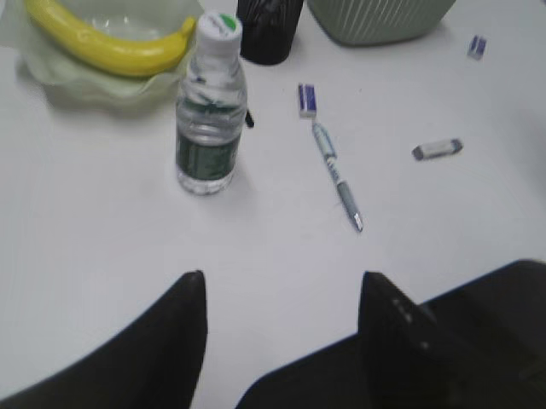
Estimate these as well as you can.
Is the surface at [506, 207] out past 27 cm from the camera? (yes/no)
yes
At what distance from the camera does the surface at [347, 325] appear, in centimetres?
roughly 36.8 cm
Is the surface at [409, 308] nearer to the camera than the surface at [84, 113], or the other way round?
the surface at [409, 308]
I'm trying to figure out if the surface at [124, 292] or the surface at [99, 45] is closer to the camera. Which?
the surface at [124, 292]
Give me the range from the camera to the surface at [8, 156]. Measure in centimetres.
roughly 39.4 cm
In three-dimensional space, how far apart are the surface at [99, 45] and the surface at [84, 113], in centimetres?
roughly 7.7 cm
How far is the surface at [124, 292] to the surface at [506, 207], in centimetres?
roughly 41.7 cm
